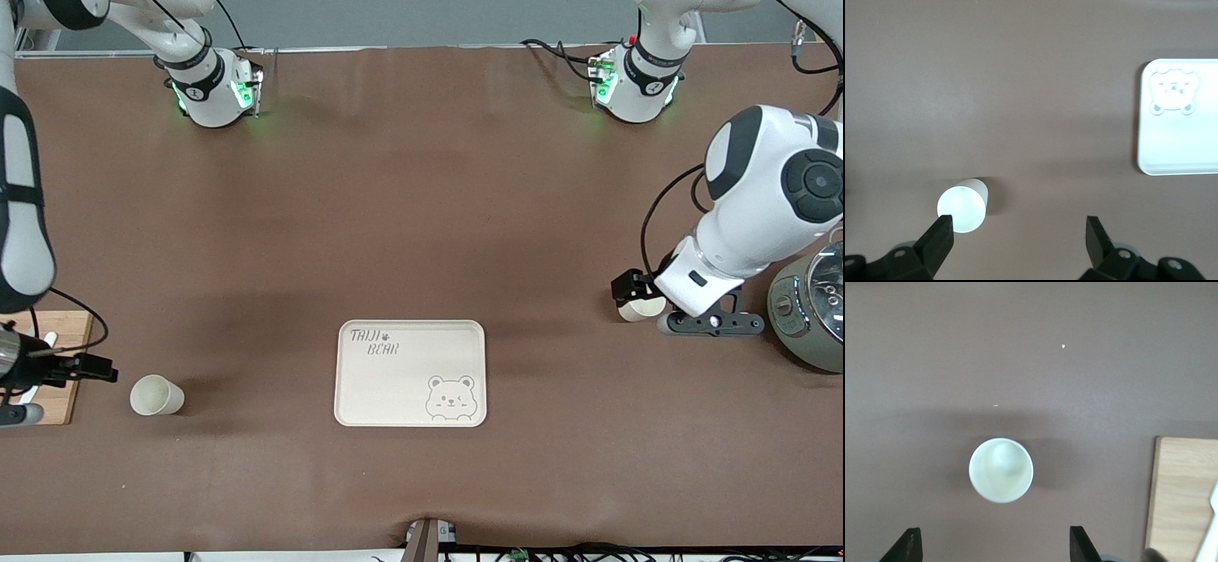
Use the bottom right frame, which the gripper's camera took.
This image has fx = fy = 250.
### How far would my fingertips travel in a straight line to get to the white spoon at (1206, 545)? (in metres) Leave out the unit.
0.334

